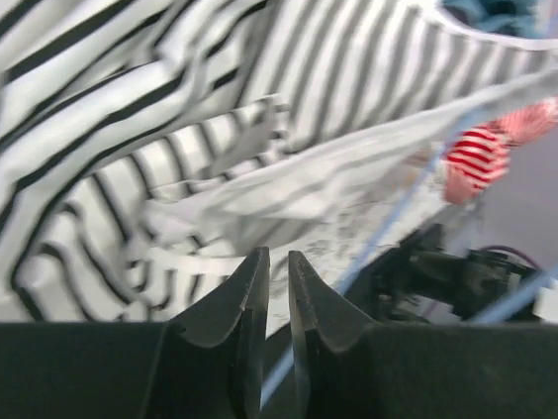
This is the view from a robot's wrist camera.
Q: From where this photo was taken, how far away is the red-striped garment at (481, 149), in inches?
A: about 13.4 in
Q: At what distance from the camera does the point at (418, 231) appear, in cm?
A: about 53.3 cm
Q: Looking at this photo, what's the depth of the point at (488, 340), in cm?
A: about 3.3 cm
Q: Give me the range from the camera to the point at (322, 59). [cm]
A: about 24.2 cm
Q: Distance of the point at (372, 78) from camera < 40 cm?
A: yes
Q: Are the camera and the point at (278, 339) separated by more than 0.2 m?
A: yes
